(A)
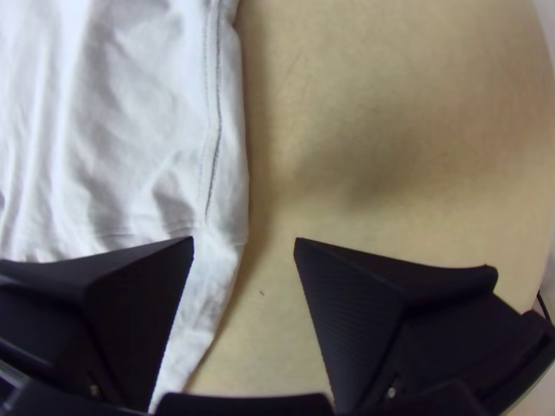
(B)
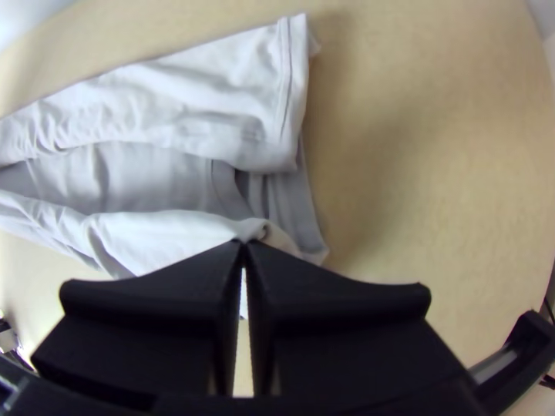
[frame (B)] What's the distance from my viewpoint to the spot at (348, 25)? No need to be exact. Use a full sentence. The spot at (348, 25) has a depth from the camera of 188 mm.
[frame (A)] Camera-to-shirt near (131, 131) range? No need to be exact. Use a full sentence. Measured from the camera, the shirt near (131, 131) is 127 mm away.
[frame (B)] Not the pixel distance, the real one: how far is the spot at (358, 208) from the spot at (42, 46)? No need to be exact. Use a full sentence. The actual distance between the spot at (358, 208) and the spot at (42, 46) is close to 511 mm.
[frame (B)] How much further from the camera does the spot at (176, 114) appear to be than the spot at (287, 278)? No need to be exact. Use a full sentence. The additional distance from the camera to the spot at (176, 114), beyond the spot at (287, 278), is 129 mm.
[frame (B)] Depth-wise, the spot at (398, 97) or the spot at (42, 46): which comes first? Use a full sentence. Of the spot at (398, 97) and the spot at (42, 46), the lower depth value goes to the spot at (398, 97).
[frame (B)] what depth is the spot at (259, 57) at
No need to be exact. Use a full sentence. The distance between the lens and the spot at (259, 57) is 171 mm.
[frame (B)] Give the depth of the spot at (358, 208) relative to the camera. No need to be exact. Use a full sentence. The z-distance from the camera to the spot at (358, 208) is 205 mm.
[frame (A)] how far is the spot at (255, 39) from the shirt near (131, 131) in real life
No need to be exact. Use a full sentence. A straight line from the shirt near (131, 131) to the spot at (255, 39) would be 88 mm long.
